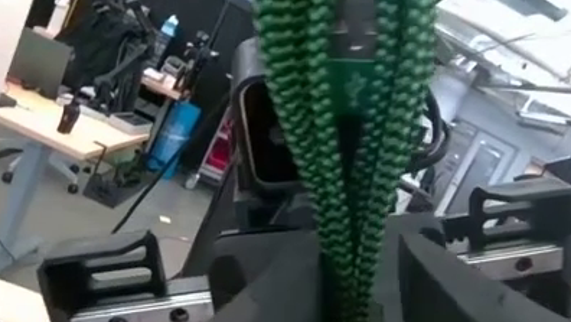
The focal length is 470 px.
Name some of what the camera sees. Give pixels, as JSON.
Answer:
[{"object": "green cable", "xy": [342, 83]}]

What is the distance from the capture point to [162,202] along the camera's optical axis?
3.785 meters

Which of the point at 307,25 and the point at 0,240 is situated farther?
the point at 0,240

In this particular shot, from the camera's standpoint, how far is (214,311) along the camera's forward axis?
15.3cm

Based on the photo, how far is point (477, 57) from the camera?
4490 mm

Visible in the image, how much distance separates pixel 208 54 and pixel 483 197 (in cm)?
407.5

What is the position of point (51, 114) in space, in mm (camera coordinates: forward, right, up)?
(1827, -876, 172)

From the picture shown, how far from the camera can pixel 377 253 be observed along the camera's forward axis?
8.8cm

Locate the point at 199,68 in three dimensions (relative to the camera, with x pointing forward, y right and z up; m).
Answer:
(4.035, -0.714, 0.777)

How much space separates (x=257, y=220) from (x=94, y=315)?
6.5 cm

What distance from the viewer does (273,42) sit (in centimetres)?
7.4

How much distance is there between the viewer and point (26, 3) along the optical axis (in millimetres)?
369

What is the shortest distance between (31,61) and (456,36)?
12.503ft

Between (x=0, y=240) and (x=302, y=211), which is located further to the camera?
(x=0, y=240)

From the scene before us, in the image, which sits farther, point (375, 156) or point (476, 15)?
point (476, 15)

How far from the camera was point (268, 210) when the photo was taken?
179mm

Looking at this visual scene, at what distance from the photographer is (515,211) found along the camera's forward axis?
174mm

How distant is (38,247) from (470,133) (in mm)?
3847
